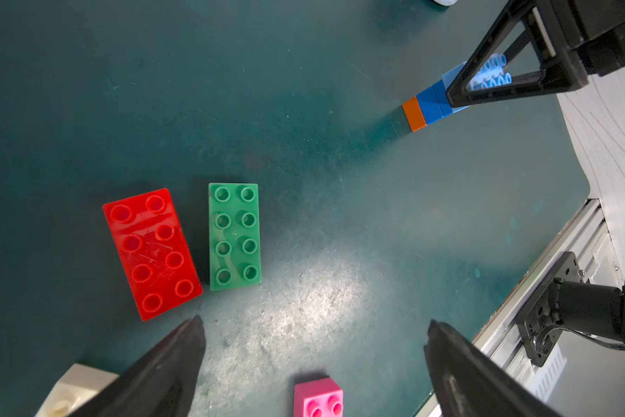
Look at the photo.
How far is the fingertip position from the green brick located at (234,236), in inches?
The fingertips are 3.3 in from the green brick located at (234,236).
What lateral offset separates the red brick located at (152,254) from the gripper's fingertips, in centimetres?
I'd say 9.2 cm left.
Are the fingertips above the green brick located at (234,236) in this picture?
No.
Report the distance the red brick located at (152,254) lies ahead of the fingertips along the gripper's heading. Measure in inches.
It's 1.7 in.
